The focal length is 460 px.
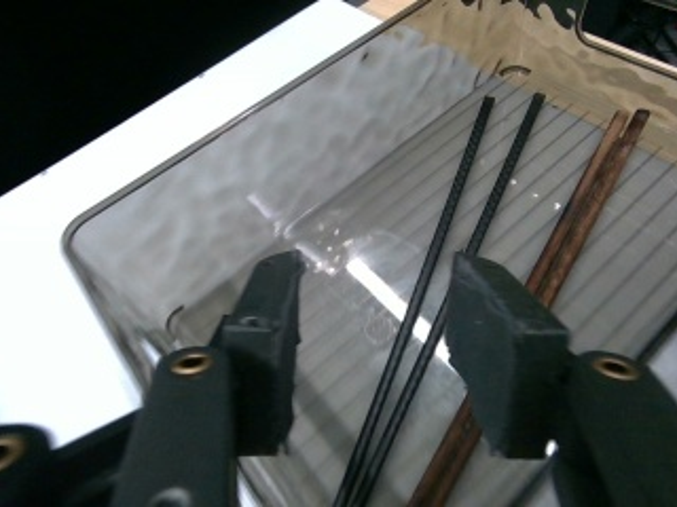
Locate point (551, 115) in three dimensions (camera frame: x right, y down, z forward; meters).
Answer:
(0.118, -0.077, 0.256)

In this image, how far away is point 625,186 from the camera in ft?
0.735

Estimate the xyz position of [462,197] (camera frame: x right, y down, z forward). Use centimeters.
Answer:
(6.3, -2.8, 23.5)

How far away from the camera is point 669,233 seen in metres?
0.207

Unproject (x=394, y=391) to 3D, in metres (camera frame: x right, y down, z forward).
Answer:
(0.023, 0.057, 0.188)

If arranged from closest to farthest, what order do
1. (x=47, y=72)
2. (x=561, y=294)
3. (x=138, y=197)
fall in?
(x=138, y=197) < (x=561, y=294) < (x=47, y=72)

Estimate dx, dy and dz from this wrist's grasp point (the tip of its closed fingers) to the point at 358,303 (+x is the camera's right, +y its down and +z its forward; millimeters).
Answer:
(3, 16, 99)

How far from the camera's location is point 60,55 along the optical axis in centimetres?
36.0

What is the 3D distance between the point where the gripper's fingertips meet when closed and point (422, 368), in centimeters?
9.3

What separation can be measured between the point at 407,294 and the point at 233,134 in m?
0.102

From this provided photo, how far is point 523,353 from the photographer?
69 mm

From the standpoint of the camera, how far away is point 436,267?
0.215 meters

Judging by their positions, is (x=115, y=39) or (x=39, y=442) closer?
(x=39, y=442)

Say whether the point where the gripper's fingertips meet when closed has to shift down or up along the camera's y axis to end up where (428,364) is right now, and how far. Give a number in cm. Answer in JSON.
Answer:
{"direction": "down", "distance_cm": 4.0}

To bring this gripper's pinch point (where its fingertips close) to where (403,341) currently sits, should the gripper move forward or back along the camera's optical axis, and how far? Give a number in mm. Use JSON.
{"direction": "forward", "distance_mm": 86}

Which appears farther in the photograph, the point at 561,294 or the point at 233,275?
the point at 233,275

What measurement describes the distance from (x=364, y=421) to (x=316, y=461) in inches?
0.96

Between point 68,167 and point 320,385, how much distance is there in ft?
0.743

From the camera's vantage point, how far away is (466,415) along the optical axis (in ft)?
0.581

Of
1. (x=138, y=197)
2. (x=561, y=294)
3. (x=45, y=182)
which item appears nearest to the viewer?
(x=138, y=197)

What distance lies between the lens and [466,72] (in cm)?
26.2

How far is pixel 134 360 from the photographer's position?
12.8 cm

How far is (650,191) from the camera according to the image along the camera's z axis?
0.221 meters

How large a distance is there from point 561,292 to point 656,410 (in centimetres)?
15.2

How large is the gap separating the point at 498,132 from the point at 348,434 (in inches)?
6.99

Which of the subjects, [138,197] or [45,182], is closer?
[138,197]

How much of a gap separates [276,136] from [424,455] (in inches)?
5.59
